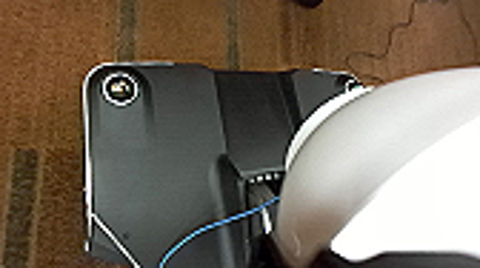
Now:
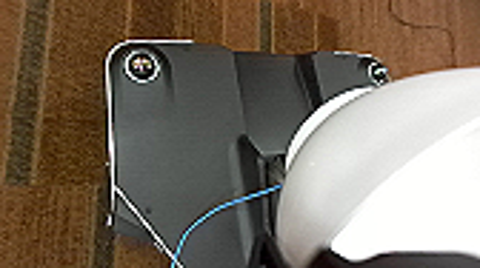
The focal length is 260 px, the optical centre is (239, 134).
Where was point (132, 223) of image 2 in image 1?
[109, 249]
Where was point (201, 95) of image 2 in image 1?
[181, 116]
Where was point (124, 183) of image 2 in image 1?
[101, 210]
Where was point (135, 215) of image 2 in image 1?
[112, 241]
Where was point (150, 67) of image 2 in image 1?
[128, 89]
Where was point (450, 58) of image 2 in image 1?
[424, 71]
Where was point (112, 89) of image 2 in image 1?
[90, 113]
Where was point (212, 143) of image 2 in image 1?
[192, 165]
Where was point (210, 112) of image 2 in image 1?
[189, 133]
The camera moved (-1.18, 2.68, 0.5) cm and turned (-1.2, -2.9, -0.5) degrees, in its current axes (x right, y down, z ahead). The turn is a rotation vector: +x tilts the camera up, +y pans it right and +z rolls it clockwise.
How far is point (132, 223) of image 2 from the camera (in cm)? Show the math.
In image 1: (109, 249)
Lens distortion: small
Corrected for the turn = (109, 249) rotated by (1.2, 2.9, 0.5) degrees = (125, 239)
Shift in y = 239 - 223 = 16 px
Pixels from centre = 239 - 134 = 105 px
Depth = (focal length * move down - pixels from centre * move ahead) / shift = (260 * 2.68 - 105 * 0.5) / 16 = (696.8 - 52.5) / 16 = 644.3 / 16 = 40.3 cm
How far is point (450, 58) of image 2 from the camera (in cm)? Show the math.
In image 1: (424, 71)
Lens distortion: small
Corrected for the turn = (424, 71) rotated by (1.2, 2.9, 0.5) degrees = (446, 64)
Shift in y = 64 - 58 = 6 px, too small to triangulate
Depth ~ 121.9 cm
